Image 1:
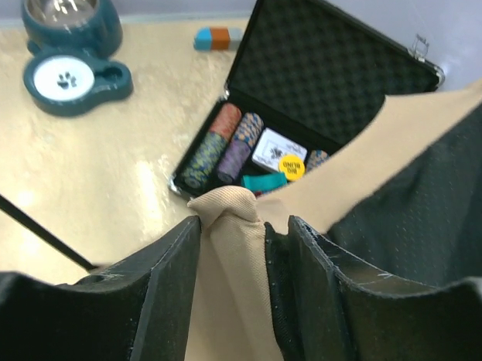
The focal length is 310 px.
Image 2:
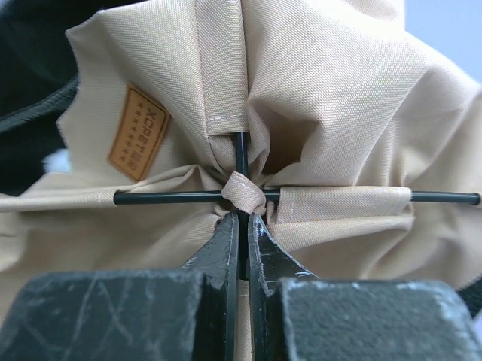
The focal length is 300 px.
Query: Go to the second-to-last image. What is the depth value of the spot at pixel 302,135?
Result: Roughly 57.8 cm
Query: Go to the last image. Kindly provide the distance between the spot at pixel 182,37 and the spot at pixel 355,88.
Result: Roughly 7.6 cm
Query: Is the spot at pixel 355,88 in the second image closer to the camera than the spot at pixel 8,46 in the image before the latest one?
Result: Yes
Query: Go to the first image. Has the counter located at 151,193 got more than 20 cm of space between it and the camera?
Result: Yes
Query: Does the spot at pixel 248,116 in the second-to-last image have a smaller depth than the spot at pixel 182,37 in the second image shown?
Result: No
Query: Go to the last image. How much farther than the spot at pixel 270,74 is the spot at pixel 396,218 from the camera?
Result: Roughly 3.5 cm
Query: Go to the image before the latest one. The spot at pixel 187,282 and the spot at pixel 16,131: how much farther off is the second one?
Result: Roughly 38.2 cm
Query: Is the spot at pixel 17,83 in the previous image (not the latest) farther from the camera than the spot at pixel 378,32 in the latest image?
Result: Yes
